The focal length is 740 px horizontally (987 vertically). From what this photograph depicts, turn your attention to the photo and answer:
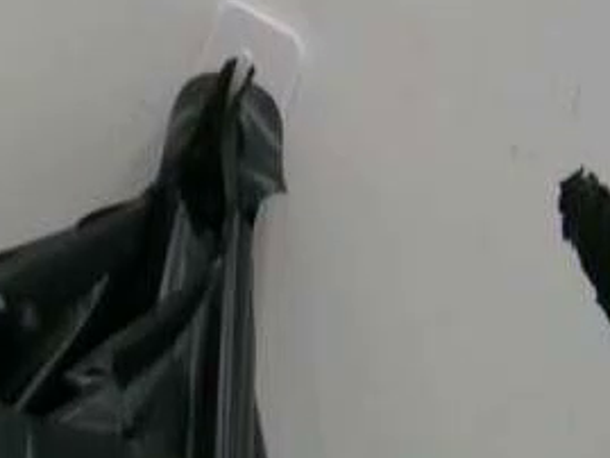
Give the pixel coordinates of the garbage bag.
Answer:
[137,431]

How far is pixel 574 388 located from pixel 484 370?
0.046 metres

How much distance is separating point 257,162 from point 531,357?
162 mm

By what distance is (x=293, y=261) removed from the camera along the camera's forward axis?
0.395m

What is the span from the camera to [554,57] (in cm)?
41.5

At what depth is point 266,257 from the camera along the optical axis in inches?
15.50

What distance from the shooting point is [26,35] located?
0.389m

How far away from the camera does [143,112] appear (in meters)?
0.393

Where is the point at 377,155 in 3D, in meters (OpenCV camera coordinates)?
(0.037, -0.030, 0.403)

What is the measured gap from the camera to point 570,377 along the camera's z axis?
405 millimetres

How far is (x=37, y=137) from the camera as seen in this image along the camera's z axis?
38.6 cm

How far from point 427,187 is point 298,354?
0.095m

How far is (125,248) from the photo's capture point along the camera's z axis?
0.361 metres

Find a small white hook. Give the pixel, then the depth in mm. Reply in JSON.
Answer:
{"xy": [261, 51], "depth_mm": 399}

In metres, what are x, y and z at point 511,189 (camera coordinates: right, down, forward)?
(0.105, -0.016, 0.408)

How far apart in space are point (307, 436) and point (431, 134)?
136 millimetres
